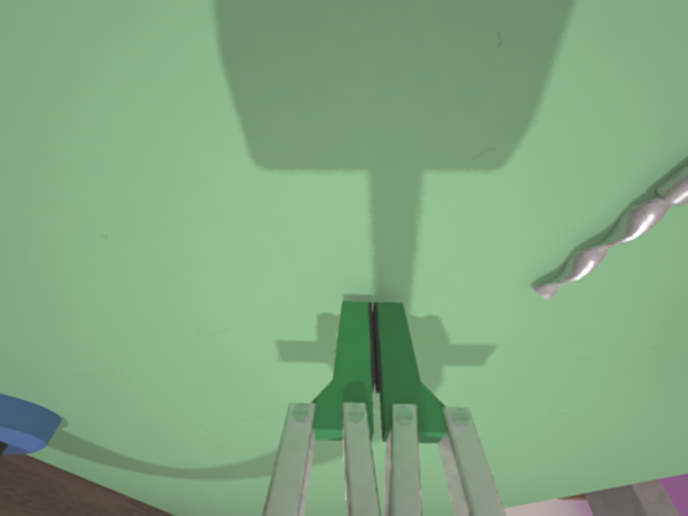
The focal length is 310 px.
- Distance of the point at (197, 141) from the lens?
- 7.5 cm
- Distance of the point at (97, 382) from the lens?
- 18.4 cm
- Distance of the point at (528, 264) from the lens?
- 10.5 cm
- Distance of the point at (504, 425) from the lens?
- 23.1 cm
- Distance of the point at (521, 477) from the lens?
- 38.0 cm
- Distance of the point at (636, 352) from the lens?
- 14.8 cm
